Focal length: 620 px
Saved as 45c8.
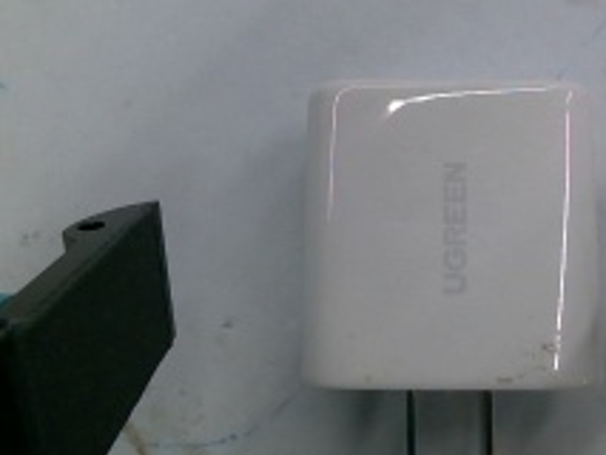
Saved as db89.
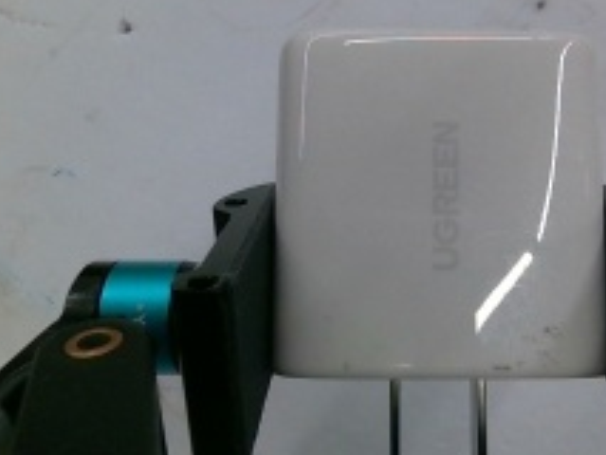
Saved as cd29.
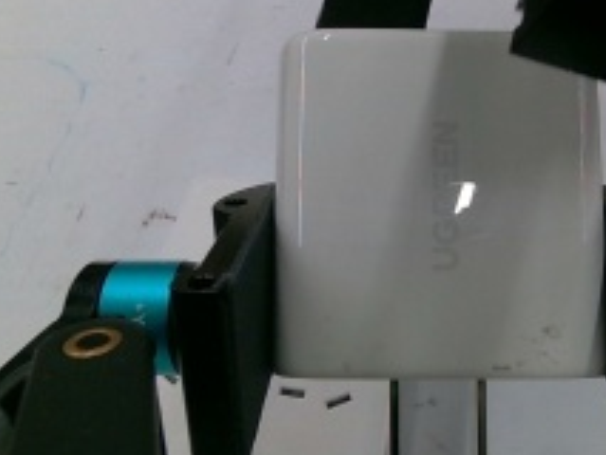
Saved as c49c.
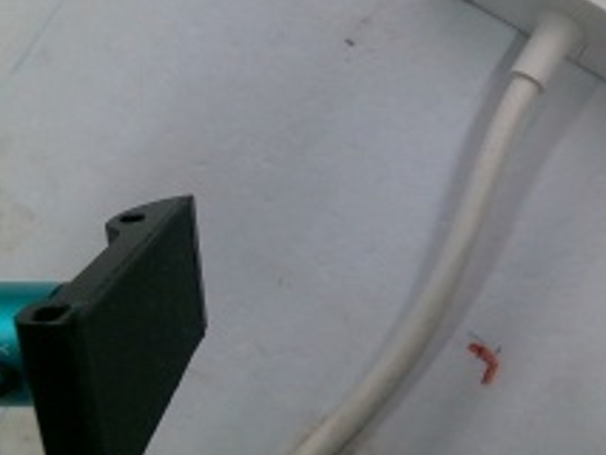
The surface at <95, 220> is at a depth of 0.17 metres.
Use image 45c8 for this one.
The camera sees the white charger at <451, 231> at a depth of 0.09 metres.
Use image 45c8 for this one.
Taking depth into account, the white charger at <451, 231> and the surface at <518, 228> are 0.01 metres apart.
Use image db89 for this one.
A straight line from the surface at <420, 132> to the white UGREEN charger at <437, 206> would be 0.01 metres long.
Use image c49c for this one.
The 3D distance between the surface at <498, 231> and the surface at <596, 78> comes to 0.05 metres.
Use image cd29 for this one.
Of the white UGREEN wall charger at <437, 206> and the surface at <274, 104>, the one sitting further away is the surface at <274, 104>.
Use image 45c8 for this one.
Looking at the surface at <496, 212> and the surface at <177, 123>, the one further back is the surface at <177, 123>.
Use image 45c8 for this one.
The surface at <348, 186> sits 0.10 metres from the camera.
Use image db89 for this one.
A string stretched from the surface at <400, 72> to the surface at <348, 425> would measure 0.12 metres.
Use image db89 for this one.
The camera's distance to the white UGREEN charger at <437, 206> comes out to 0.09 metres.
